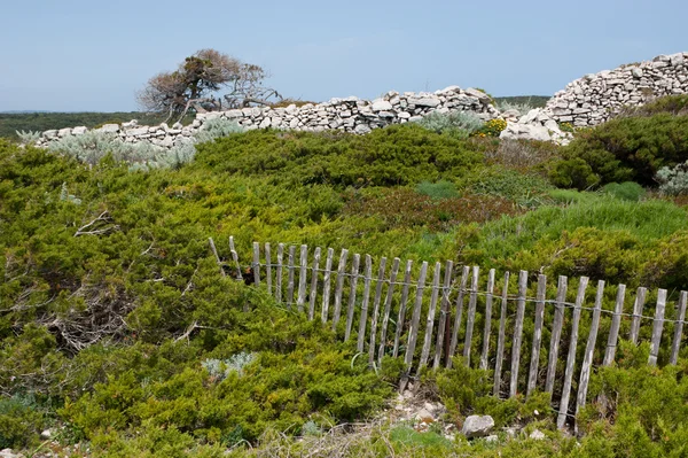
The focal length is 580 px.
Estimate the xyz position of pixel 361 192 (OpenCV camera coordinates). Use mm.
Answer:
(316, -652, 10336)

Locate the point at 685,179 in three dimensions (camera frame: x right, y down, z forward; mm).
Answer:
(6042, -873, 10297)

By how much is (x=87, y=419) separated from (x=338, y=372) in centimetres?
200

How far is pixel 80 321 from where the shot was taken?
5309 mm

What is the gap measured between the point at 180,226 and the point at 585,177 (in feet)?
25.1

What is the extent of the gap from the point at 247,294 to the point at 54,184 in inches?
146

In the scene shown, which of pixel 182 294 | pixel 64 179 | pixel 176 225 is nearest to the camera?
pixel 182 294

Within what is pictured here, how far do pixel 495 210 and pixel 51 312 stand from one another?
6.14 m

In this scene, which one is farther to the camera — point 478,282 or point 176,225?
point 176,225

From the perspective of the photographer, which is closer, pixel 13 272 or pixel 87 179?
pixel 13 272

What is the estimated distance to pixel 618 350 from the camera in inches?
175

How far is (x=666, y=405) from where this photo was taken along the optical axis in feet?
11.8

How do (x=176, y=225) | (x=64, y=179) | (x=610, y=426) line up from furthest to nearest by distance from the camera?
(x=64, y=179)
(x=176, y=225)
(x=610, y=426)

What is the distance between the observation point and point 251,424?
4.28 metres

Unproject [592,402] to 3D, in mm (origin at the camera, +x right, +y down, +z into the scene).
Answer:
(1801, 1256, 4219)

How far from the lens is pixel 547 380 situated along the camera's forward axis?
447cm

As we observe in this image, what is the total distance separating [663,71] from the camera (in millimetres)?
21406

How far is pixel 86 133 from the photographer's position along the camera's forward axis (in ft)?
52.2

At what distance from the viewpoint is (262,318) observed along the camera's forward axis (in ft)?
18.4

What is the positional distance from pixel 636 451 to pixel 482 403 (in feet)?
4.22

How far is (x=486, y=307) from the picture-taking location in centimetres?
472

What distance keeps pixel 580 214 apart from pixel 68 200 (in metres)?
6.21

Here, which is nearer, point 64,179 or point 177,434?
point 177,434
